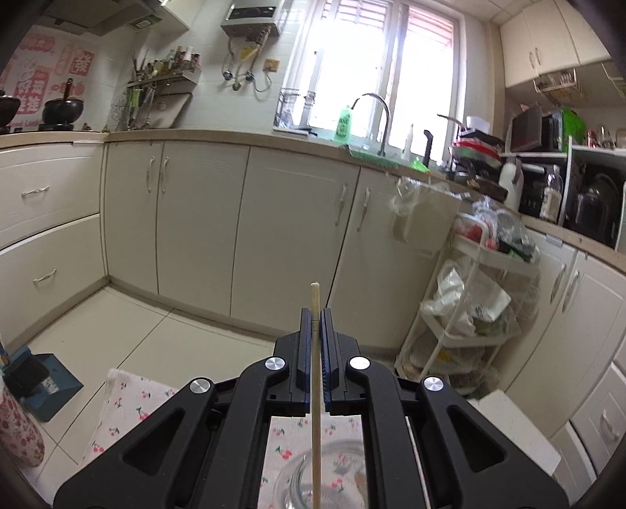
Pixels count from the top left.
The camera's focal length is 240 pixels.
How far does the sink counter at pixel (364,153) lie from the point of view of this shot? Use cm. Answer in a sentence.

The sink counter at pixel (364,153) appears at a camera distance of 71.9 cm.

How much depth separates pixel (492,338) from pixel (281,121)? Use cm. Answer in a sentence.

From the viewpoint, pixel (281,121) is farther than pixel (492,338) by approximately 60.7 cm.

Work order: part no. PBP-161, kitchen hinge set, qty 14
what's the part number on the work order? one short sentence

The part number is PBP-161.

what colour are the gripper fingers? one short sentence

The gripper fingers are black.

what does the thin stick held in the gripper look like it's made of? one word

Wood

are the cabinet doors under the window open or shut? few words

All shut

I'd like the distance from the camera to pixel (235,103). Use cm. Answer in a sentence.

From the lens, pixel (235,103) is about 116.4 cm away.

